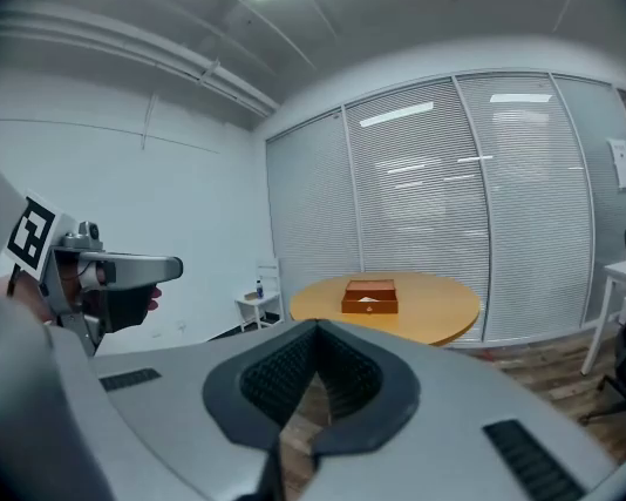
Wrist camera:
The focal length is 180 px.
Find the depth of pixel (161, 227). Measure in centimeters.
Approximately 135.0 cm.

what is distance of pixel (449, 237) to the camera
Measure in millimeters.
Approximately 1186 mm.

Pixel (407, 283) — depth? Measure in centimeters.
Approximately 102.6 cm.

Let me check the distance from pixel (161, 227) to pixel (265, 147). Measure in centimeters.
Approximately 154.4 cm.

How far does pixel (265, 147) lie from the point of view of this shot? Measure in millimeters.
Approximately 2055 mm.

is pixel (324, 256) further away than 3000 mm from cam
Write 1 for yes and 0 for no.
0

